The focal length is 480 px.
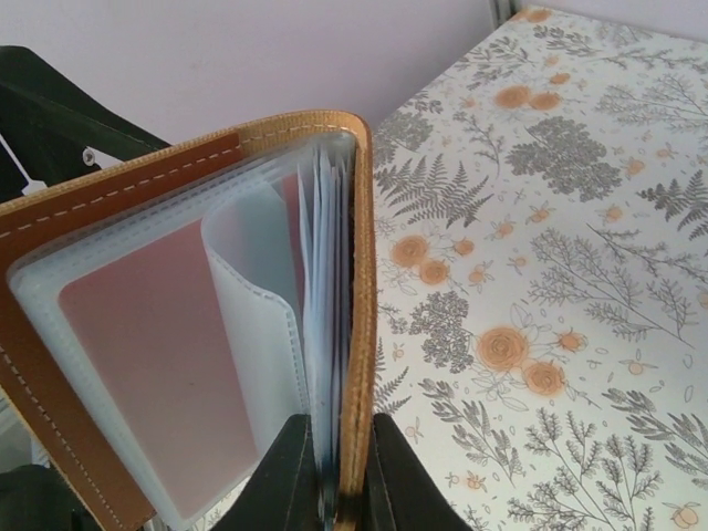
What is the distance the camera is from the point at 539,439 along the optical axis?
1.175ft

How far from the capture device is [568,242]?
440 mm

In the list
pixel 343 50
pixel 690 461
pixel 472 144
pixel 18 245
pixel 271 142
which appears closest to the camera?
pixel 18 245

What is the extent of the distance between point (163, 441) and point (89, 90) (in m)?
0.493

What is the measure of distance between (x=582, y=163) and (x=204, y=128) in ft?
1.384

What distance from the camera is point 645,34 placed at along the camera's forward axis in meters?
0.548

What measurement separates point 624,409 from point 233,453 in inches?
12.74

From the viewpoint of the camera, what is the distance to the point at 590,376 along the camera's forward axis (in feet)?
1.212

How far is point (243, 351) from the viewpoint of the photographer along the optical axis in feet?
0.338

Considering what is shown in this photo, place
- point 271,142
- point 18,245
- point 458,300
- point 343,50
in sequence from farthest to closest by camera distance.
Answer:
1. point 343,50
2. point 458,300
3. point 271,142
4. point 18,245

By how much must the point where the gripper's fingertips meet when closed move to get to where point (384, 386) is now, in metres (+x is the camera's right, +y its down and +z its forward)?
(0.029, 0.075, 0.335)

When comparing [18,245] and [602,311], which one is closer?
[18,245]

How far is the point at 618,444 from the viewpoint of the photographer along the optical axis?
33.7cm

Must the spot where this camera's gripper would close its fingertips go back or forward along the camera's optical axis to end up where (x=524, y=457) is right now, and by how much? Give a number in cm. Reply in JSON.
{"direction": "forward", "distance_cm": 26.0}

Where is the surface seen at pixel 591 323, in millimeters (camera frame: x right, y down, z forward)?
(193, 47, 392)

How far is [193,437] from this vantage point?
4.43 inches

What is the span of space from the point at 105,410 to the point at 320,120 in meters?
0.074

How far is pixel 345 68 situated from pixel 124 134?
52.6cm

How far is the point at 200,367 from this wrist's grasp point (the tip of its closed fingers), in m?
0.036

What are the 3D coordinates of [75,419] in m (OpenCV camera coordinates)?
(-0.055, 0.031, 0.091)

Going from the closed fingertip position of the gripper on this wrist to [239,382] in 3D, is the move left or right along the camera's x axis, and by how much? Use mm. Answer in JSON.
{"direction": "left", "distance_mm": 26}

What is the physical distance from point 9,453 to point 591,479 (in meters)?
0.647

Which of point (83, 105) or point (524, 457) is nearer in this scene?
point (83, 105)

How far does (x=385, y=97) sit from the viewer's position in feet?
2.221

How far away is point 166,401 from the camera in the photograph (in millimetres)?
102

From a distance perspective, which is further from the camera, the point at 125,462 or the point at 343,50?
the point at 343,50

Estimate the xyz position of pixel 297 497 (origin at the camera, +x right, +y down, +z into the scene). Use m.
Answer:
(-0.008, 0.031, 0.062)
